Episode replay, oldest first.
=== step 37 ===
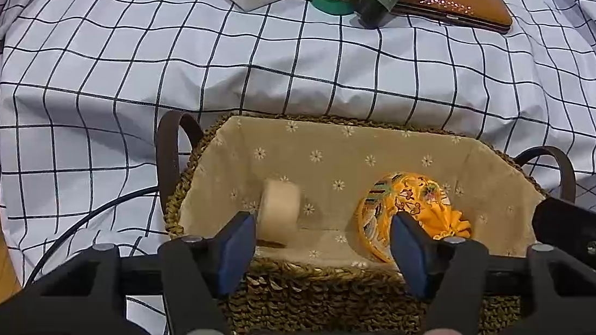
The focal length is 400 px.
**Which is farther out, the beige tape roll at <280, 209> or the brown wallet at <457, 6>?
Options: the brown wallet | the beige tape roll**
the brown wallet

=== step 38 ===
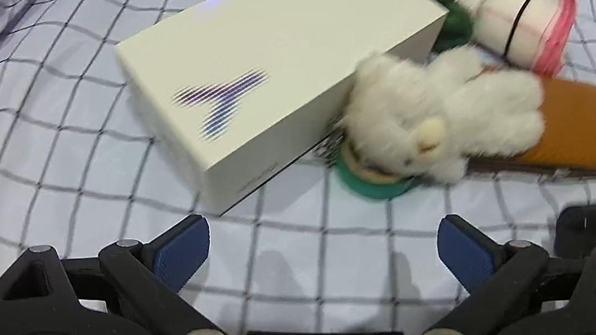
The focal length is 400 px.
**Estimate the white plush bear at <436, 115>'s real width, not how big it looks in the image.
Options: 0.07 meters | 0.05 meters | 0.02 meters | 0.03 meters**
0.07 meters

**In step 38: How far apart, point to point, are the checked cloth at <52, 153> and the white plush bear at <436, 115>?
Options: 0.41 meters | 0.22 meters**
0.22 meters

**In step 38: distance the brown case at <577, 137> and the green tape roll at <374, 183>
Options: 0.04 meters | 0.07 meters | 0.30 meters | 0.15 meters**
0.15 meters

